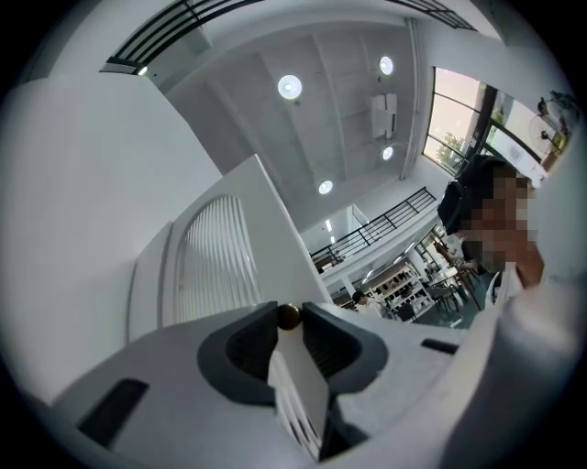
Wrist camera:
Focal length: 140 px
What's the distance from my viewpoint to the spot at column 386, row 174?
=> 546 centimetres
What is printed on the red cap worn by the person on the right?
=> The person's cap is dark, not red, and no print on it can be made out.
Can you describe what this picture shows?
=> A fisheye view from a gripper shows a white panel with a ribbed arched section held near its jaws, in a bright high-ceilinged room with railings, shelves and a person in a dark cap at the right.
Figure out the depth difference between the railed balcony at column 380, row 217 and the closer spot at column 412, row 227
=> 113 centimetres
Where along the depth axis is the spot at column 227, row 156, counting from the camera?
=> 347 centimetres
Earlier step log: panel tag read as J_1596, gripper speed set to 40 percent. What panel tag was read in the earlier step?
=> J_1596
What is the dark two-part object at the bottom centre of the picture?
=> It is a pair of black gripper jaws.
